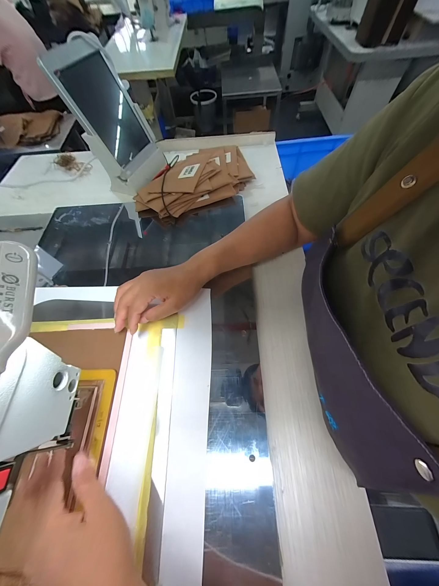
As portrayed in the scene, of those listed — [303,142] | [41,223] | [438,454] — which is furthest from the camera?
[303,142]

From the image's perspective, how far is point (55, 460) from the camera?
0.741 feet

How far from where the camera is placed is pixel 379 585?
0.204 metres

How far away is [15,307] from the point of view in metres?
0.139

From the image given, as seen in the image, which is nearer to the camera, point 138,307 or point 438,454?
point 438,454

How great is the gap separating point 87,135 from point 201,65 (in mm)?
2410

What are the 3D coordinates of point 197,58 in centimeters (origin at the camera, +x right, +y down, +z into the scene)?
(-21.6, -226.0, 195.8)

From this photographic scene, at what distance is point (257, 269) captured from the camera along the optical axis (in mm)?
400

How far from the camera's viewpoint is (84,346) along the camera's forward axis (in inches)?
13.09

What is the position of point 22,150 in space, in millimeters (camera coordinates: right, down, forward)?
(-1352, -976, 1392)

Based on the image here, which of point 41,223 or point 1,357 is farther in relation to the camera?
point 41,223

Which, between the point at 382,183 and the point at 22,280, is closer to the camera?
the point at 22,280

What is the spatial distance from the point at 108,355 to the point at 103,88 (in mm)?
541

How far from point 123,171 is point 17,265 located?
42.6 cm

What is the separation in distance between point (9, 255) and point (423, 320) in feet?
1.059

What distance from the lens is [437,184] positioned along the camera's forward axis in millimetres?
165

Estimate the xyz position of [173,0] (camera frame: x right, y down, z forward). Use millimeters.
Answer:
(-367, -2322, 1613)

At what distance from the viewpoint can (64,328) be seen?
0.347m

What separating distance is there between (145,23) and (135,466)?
2.367m

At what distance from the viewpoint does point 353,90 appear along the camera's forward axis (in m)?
1.385

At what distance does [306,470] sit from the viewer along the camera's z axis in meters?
0.251

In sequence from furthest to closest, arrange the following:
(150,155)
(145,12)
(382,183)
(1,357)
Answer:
(145,12) > (150,155) > (382,183) > (1,357)

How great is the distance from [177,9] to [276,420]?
112.51 inches
